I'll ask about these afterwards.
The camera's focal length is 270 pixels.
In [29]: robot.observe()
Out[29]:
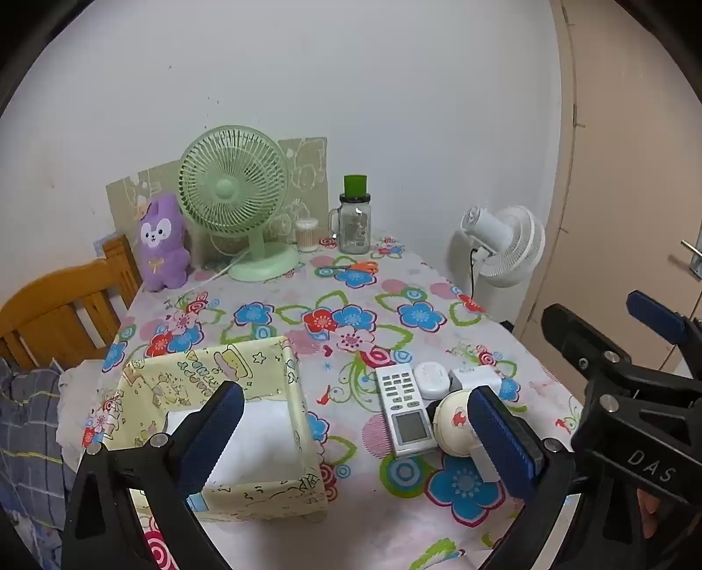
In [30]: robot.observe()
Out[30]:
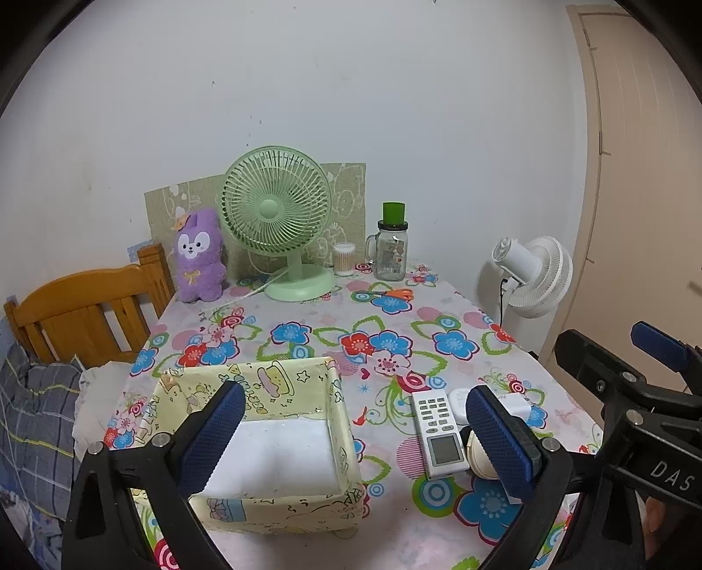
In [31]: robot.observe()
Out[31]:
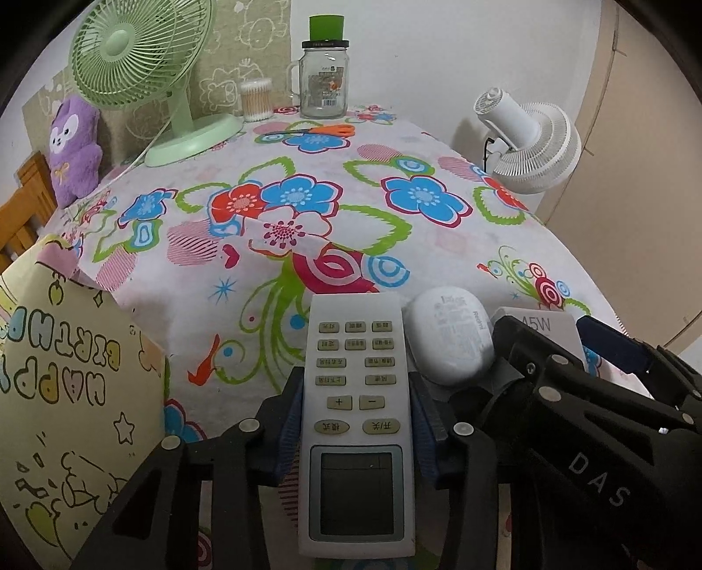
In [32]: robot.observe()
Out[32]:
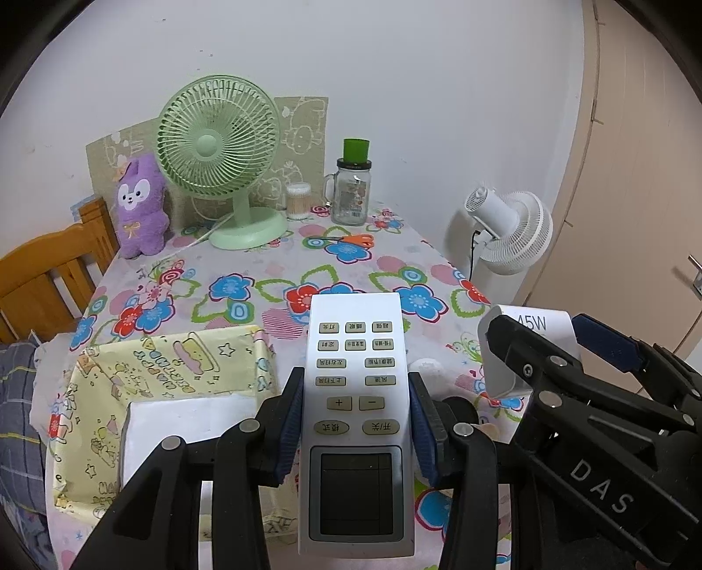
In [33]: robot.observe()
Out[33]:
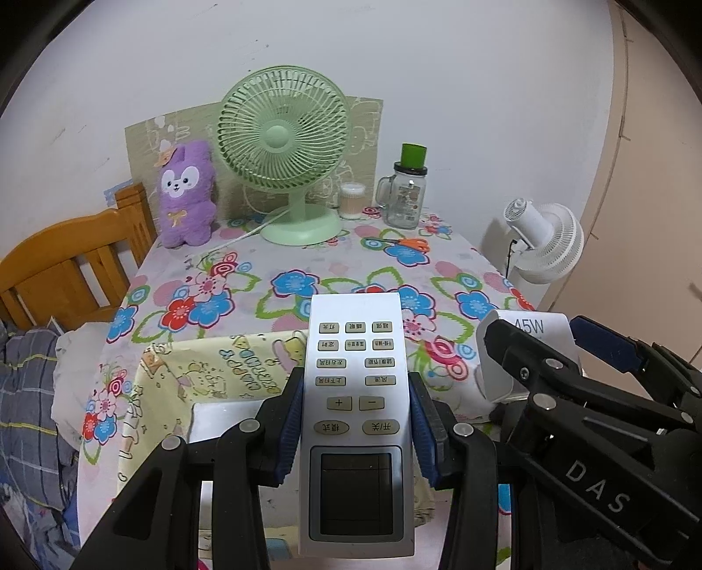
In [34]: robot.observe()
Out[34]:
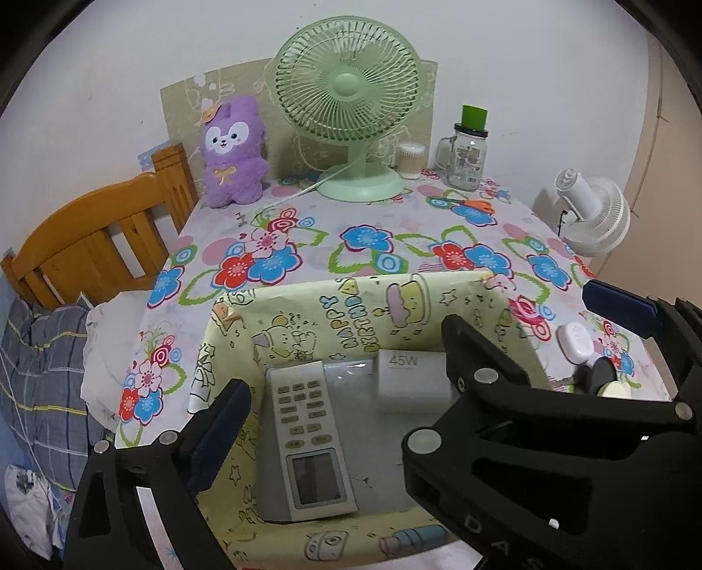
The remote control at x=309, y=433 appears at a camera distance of 17.2 cm.
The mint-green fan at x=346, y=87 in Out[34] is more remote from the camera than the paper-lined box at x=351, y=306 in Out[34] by 8.5 cm.
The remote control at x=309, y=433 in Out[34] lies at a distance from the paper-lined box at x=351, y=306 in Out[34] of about 9.4 cm.
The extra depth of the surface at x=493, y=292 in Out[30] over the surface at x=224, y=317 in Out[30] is 44.9 cm.
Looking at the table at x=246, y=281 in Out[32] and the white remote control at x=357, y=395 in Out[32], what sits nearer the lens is the white remote control.
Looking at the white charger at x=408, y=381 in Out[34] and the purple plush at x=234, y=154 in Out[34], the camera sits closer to the white charger.
